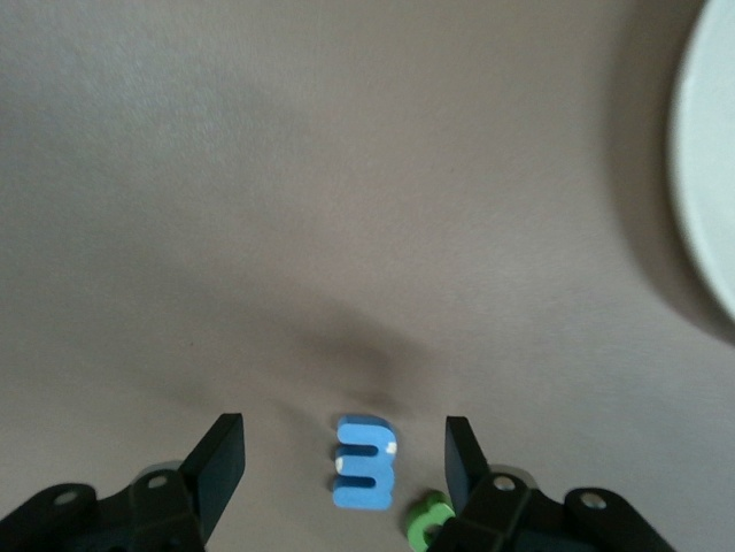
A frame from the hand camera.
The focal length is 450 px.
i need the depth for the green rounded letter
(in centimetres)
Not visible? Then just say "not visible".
About 18.1 cm
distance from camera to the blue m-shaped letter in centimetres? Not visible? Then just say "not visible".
About 17.6 cm
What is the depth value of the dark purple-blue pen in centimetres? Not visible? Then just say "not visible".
not visible
